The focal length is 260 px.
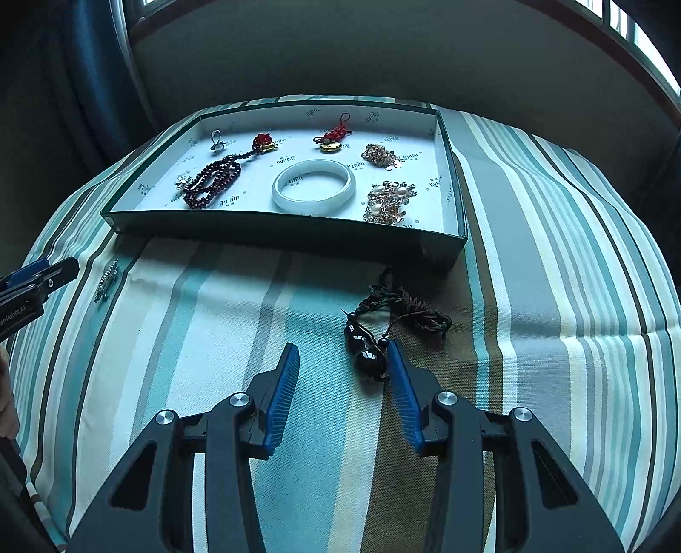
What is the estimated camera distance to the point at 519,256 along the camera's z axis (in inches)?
6.55

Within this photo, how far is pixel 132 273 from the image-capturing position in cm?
17.0

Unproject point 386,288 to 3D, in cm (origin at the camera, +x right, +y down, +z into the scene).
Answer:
(2.3, 0.1, 14.7)

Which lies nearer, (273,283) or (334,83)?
(273,283)

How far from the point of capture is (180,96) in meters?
0.571

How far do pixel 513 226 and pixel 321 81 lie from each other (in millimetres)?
584

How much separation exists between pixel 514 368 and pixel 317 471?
4.71 inches

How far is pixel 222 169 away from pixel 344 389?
0.217 meters

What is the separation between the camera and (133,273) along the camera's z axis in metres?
0.171

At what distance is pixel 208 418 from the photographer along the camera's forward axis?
0.060 m

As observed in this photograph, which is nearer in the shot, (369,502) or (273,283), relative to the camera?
(369,502)

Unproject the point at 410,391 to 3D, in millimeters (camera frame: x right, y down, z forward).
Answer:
(22, 35, 81)

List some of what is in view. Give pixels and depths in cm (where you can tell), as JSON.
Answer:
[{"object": "white bangle", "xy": [314, 186]}, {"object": "dark cord", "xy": [368, 347]}, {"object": "dark green tray", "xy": [273, 232], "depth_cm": 15.7}, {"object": "rhinestone brooch", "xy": [107, 283]}]

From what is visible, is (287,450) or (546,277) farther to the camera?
(546,277)

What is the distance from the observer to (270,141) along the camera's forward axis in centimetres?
24.8

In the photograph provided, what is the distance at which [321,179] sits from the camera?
0.215 meters

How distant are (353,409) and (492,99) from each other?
2.287 ft

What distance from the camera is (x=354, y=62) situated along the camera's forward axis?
0.444 metres
